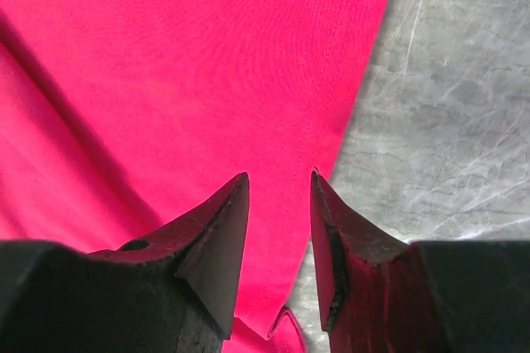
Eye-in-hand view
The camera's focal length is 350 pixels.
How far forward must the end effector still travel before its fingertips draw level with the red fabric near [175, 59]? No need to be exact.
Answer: 3 in
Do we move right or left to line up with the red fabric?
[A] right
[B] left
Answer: B
